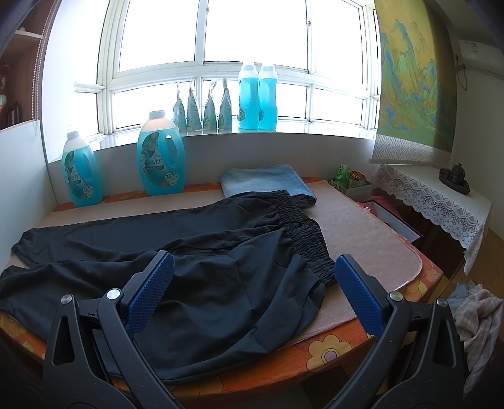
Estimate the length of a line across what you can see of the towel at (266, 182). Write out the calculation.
Physical span ≈ 30.0 cm
Endpoints: (220, 176), (308, 188)
Apparent span = √((308 − 220)² + (188 − 176)²) = 89 px
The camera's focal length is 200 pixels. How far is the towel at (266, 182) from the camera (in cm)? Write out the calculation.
Distance from the camera = focal length × physical span / apparent span = 200 × 30.0 / 89 = 67.4 cm
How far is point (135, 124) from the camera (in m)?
1.163
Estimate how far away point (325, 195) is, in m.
0.640
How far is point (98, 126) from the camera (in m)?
0.990
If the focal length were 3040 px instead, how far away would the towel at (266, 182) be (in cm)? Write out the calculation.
Distance from the camera = focal length × physical span / apparent span = 3040 × 30.0 / 89 = 1024.7 cm
